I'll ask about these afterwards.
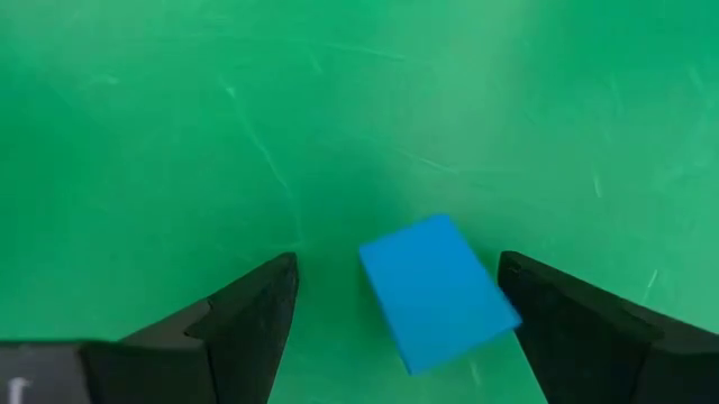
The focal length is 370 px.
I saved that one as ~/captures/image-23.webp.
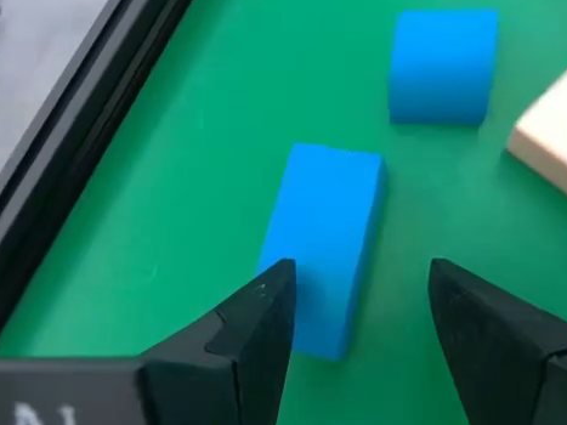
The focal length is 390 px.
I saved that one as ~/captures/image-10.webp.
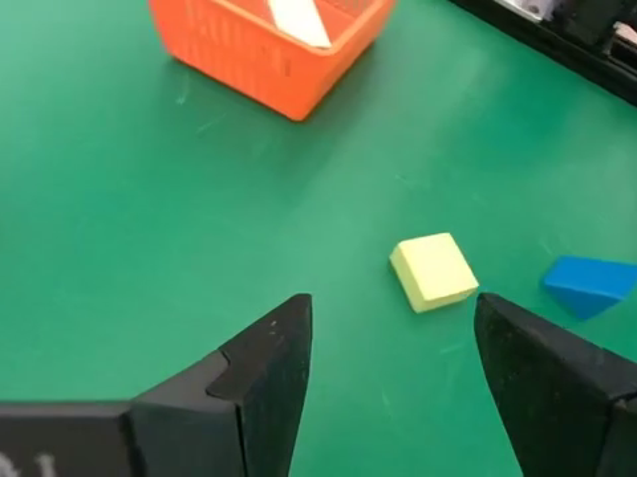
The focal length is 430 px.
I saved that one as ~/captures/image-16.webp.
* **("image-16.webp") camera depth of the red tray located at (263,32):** 21 cm
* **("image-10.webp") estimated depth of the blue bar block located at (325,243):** 11 cm
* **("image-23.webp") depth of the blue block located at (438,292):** 9 cm
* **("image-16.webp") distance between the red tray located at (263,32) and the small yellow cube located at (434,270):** 14 cm
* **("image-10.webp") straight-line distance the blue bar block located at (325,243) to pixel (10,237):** 11 cm
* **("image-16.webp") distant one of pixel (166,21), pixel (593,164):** pixel (593,164)
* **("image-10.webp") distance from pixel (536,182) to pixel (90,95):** 16 cm
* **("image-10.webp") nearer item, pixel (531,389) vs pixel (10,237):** pixel (531,389)
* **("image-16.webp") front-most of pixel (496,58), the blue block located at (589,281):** the blue block located at (589,281)
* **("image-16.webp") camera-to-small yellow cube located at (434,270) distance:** 19 cm
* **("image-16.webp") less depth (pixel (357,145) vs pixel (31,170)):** pixel (31,170)
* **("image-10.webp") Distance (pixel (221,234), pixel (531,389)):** 10 cm
